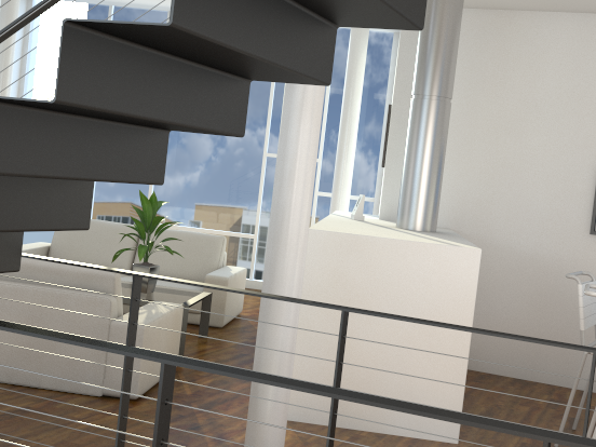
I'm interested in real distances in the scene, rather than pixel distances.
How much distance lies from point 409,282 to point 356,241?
0.94 feet

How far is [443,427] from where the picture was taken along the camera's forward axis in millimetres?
4133

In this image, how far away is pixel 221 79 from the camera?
2.58 meters

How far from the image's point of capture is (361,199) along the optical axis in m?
5.60

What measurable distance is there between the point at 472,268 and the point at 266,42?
6.98 ft

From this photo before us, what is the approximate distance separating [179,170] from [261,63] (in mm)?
6492

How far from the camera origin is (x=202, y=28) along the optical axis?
1.93 meters

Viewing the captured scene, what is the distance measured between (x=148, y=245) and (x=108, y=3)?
12.2 ft

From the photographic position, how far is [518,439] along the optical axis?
4.32 meters

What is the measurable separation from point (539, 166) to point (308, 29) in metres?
3.57

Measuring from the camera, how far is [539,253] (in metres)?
5.74

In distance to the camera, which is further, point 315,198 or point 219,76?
point 315,198

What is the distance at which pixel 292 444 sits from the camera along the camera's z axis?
3830mm

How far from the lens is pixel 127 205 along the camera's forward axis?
875 centimetres

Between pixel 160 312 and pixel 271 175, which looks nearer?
pixel 160 312

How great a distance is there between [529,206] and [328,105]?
3.16m

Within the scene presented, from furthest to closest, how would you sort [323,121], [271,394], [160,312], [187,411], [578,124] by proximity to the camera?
1. [323,121]
2. [578,124]
3. [160,312]
4. [187,411]
5. [271,394]

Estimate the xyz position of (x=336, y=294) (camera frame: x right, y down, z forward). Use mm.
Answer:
(165, 306, 4149)

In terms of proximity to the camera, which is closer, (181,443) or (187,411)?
(181,443)

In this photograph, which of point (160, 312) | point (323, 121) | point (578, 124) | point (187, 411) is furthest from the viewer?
point (323, 121)

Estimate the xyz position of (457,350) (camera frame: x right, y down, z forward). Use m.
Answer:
(0.68, 0.54, 4.12)

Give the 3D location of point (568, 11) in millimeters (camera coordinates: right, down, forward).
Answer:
(1586, -1245, 5634)

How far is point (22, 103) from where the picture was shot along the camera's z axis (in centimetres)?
208
